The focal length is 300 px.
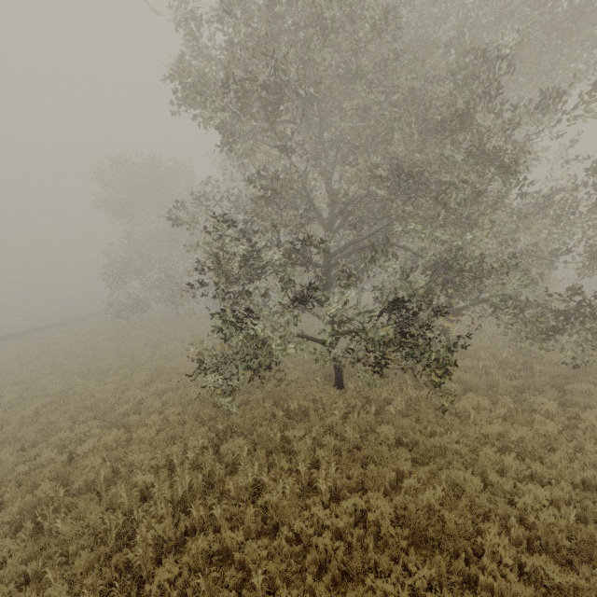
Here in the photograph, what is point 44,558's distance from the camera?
5934mm

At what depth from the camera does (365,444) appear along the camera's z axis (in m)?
7.98

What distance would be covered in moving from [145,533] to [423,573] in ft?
16.5

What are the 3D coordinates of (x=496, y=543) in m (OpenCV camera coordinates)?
(3.40, 4.20, 5.12)

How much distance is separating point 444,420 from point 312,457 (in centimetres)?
442

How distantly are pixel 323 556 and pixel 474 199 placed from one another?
8900mm

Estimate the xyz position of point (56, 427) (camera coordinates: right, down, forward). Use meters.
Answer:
(-9.36, 5.00, 11.55)

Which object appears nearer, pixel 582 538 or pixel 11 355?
pixel 582 538

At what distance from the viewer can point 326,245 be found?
1141 cm

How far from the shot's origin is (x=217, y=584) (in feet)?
16.7

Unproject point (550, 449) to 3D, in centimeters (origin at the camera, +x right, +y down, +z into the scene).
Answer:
(658, 393, 779)

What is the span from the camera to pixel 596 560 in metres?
4.90

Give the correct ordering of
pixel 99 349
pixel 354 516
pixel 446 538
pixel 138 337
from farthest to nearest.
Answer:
pixel 138 337, pixel 99 349, pixel 354 516, pixel 446 538

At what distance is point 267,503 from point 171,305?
2850 centimetres

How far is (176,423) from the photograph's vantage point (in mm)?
10539

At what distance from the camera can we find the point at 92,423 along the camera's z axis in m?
10.9

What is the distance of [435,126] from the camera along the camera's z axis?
29.1 ft

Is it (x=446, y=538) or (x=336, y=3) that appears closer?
(x=446, y=538)

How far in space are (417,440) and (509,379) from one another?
6484 millimetres

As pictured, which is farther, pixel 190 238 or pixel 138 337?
pixel 190 238

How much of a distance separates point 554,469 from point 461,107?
934 cm

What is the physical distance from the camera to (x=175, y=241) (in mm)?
28500

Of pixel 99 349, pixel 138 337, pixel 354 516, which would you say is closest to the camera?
pixel 354 516
